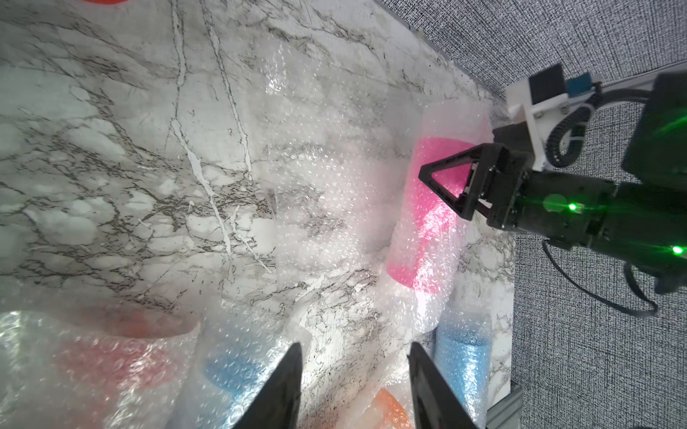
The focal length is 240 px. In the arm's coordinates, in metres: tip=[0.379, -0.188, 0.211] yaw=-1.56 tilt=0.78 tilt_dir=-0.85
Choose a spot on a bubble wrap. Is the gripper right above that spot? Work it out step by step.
Bubble wrap: at (244, 343)
Going straight down, the gripper lands at: (239, 271)
Error right in the image ≈ -0.009 m, after correcting for the viewing angle (in raw pixels, the point is right of the landing spot)
Error up in the image ≈ -0.047 m
Image right, in the arm's axes = (cos(yaw), sin(yaw)) = (cos(-1.56), sin(-1.56)) = (0.011, -1.000)
Image up, in the arm's axes = (-sin(yaw), cos(yaw)) = (1.000, 0.011)
Move = error right × image right + error up × image up = -0.009 × (0.011, -1.000) + (-0.047) × (1.000, 0.011) = (-0.047, 0.008) m
Goal = tip + move = (0.379, -0.188) + (-0.047, 0.008) = (0.332, -0.180) m
Distance to move = √((-0.047)² + 0.008²) = 0.048 m
Lined up (within 0.02 m)? 0.048 ≥ 0.02, so no
